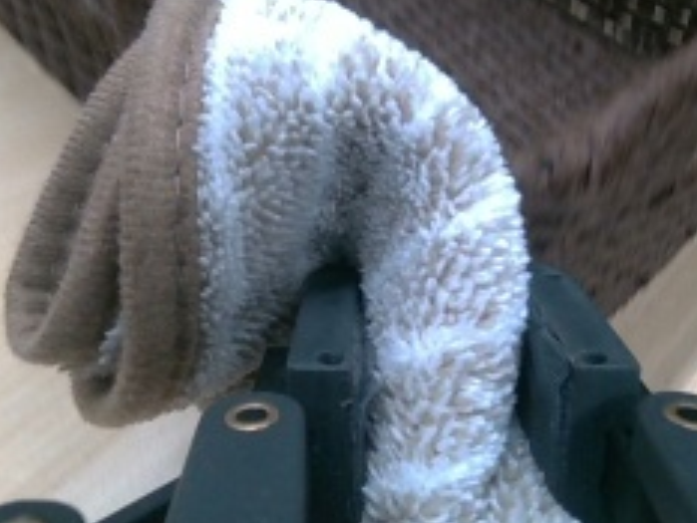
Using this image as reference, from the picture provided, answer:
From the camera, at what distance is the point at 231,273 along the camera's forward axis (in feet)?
0.307

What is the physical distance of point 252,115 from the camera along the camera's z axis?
87 mm

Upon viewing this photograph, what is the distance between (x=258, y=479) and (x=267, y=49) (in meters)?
0.055

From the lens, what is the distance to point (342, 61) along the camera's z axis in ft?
0.286

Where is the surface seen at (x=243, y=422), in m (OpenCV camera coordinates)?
(-0.012, 0.018, 0.073)

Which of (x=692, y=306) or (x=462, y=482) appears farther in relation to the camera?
(x=692, y=306)

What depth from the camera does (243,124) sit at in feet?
0.286

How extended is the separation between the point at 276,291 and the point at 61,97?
25.5cm

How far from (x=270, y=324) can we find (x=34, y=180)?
0.686 feet

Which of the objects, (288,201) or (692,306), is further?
(692,306)

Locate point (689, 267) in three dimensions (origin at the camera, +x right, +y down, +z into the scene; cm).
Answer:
(13.7, 0.2, 25.6)

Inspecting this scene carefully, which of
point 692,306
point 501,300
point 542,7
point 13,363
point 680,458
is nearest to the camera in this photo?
point 680,458

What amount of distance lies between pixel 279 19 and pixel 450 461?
0.063 meters

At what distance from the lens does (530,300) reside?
91 millimetres

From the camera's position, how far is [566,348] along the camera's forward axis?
0.080m

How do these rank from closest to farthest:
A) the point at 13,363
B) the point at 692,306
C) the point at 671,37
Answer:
1. the point at 13,363
2. the point at 692,306
3. the point at 671,37

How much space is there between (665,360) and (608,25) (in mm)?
213

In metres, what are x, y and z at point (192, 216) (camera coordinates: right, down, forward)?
(-0.021, -0.006, 0.088)

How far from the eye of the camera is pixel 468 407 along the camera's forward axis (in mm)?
82

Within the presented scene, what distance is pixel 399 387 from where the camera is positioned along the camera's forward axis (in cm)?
8.5

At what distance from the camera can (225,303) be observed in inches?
3.76

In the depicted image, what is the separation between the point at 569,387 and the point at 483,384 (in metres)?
0.011

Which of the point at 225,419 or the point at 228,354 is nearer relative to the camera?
the point at 225,419
